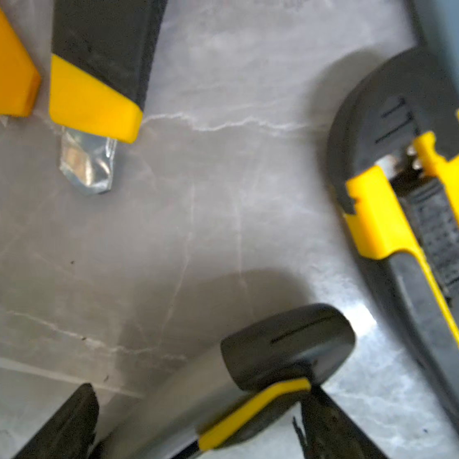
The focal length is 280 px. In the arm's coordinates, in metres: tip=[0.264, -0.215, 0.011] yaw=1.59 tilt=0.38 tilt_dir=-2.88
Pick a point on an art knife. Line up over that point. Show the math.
Art knife: pixel (266, 363)
Where the gripper would land: (198, 400)
Error right in the picture ≈ 0.019 m
Error up in the picture ≈ 0.022 m
Picture right, in the arm's axes = (cos(yaw), sin(yaw)) = (cos(1.59), sin(1.59)) = (-0.019, 1.000)
Picture up, in the arm's axes = (-sin(yaw), cos(yaw)) = (-1.000, -0.019)
Move = error right × picture right + error up × picture up = 0.019 × (-0.019, 1.000) + 0.022 × (-1.000, -0.019) = (-0.022, 0.019) m
Target = tip + move = (0.264, -0.215) + (-0.022, 0.019) = (0.242, -0.196) m
Distance to move = √((-0.022)² + 0.019²) = 0.029 m
Already lined up (within 0.02 m)? 0.029 ≥ 0.02, so no
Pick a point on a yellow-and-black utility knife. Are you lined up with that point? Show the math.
Yellow-and-black utility knife: pixel (446, 256)
Where the gripper would land: (198, 400)
Error right in the picture ≈ 0.066 m
Error up in the picture ≈ 0.049 m
Picture right, in the arm's axes = (cos(yaw), sin(yaw)) = (cos(1.59), sin(1.59)) = (-0.019, 1.000)
Picture up, in the arm's axes = (-sin(yaw), cos(yaw)) = (-1.000, -0.019)
Move = error right × picture right + error up × picture up = 0.066 × (-0.019, 1.000) + 0.049 × (-1.000, -0.019) = (-0.050, 0.065) m
Target = tip + move = (0.264, -0.215) + (-0.050, 0.065) = (0.214, -0.150) m
Distance to move = √((-0.050)² + 0.065²) = 0.082 m
Lined up (within 0.02 m)? 0.082 ≥ 0.02, so no
